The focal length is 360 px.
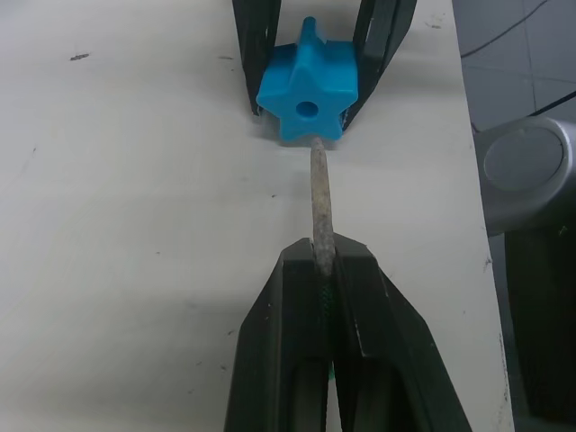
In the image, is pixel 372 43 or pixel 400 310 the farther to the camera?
pixel 372 43

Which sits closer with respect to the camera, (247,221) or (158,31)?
(247,221)

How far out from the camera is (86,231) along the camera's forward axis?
4.73 inches

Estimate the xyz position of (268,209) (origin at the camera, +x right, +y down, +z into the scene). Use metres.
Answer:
(-0.007, -0.002, 0.125)

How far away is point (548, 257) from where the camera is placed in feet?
0.935

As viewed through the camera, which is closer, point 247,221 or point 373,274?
point 373,274

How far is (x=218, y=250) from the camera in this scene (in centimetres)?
11.9

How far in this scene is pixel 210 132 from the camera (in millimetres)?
137

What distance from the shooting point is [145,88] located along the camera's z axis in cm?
14.5

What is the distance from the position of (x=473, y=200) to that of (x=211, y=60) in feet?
0.396

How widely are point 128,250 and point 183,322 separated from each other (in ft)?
0.102

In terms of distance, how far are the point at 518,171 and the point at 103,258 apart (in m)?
0.296

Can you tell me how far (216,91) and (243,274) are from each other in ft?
0.255

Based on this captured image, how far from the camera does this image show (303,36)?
120 millimetres

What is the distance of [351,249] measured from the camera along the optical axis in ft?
0.269

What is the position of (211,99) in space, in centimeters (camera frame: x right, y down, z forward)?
(-3.1, -4.7, 14.4)

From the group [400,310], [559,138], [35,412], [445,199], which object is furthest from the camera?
[559,138]

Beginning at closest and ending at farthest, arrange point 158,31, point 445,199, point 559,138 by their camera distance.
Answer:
point 445,199 → point 158,31 → point 559,138

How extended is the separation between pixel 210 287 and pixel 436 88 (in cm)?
12.3

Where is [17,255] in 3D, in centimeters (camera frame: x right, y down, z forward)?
(-9.0, 1.3, 11.7)

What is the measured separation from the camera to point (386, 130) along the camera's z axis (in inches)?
5.53

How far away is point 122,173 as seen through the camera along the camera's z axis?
12.9 cm
